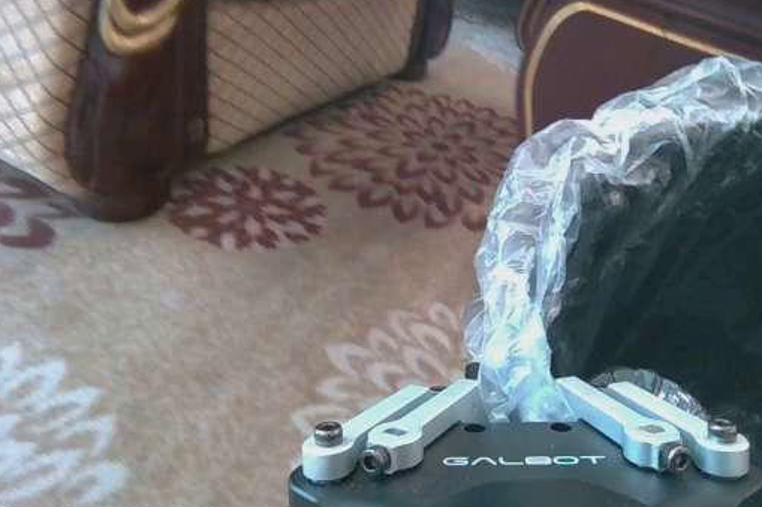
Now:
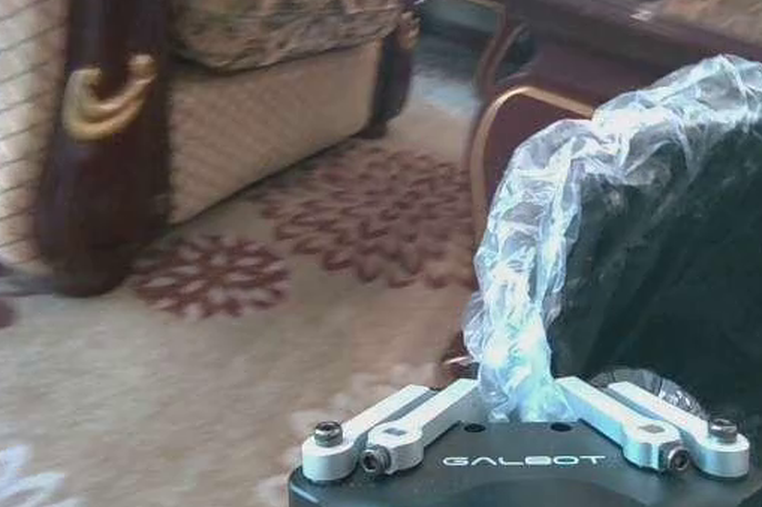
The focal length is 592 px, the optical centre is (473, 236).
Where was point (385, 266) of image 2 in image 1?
[422, 207]
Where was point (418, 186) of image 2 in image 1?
[457, 129]
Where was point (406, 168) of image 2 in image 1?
[446, 111]
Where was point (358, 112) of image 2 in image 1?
[398, 51]
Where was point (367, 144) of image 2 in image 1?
[406, 85]
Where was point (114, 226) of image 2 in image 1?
[150, 150]
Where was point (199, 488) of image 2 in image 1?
[234, 413]
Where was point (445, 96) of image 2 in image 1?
[485, 41]
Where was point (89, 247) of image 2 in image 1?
[124, 170]
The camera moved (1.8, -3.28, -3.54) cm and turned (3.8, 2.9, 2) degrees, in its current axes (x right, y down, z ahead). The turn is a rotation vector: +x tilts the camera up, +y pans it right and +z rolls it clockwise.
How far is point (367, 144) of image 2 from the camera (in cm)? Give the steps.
Match in image 1: (406, 85)
Lens distortion: small
Without the rotation = (406, 85) rotated by (-3.8, -2.9, -2) degrees = (372, 128)
Shift in y = 128 - 144 = -16 px
Pixels from centre = 128 - 236 = -108 px
Depth = (focal length * move down - pixels from centre * move ahead) / shift = (592 * (-3.28) - (-108) * (-3.54)) / (-16) = (-1941.76 - 382.32) / (-16) = -2324.08 / (-16) = 145.3 cm
